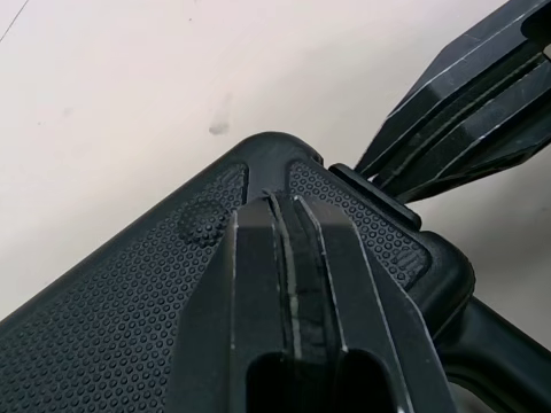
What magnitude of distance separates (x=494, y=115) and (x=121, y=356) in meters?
0.104

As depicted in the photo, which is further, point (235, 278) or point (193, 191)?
point (193, 191)

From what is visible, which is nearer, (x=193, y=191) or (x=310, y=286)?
(x=310, y=286)

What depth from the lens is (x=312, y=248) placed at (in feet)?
0.229

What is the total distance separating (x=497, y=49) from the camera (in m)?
0.113

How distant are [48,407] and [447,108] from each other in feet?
0.380

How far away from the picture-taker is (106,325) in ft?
0.332

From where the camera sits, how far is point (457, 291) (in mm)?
105

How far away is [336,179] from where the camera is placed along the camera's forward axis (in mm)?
118

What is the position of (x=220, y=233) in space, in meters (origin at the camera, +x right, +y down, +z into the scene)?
(-0.013, 0.007, 0.111)

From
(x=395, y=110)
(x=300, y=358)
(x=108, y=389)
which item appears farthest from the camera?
(x=395, y=110)

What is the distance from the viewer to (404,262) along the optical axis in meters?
0.104

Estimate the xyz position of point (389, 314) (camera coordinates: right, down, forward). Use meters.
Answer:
(0.015, 0.015, 0.061)

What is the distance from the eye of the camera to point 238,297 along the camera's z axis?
0.060 metres

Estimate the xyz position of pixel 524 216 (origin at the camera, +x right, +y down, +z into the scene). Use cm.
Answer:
(7.8, 0.3, 14.2)

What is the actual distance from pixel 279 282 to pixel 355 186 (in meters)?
0.062

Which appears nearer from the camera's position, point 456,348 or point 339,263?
point 339,263

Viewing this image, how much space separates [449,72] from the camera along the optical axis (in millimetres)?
118

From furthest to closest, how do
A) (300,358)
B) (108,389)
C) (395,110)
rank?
(395,110)
(108,389)
(300,358)

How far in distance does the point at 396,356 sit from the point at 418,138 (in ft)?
0.249

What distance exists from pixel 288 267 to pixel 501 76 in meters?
0.084

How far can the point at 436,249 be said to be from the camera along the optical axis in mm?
105

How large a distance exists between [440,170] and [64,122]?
0.192 meters
